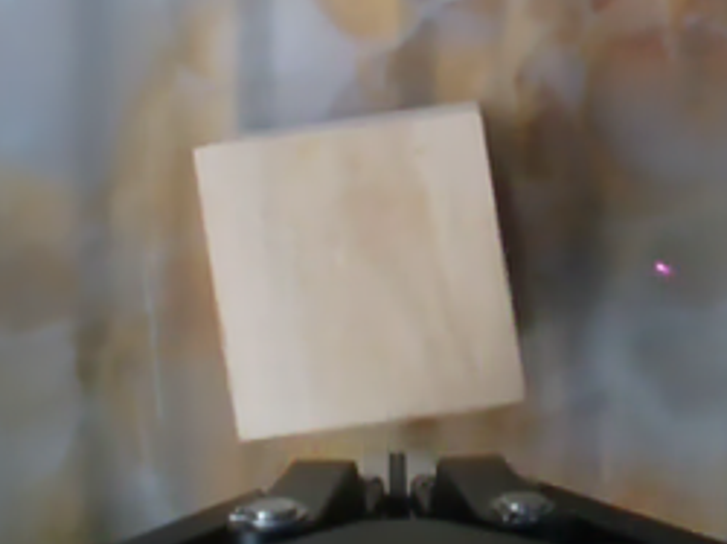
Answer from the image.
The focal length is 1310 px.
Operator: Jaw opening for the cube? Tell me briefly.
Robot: That'd be about 2.3 in.
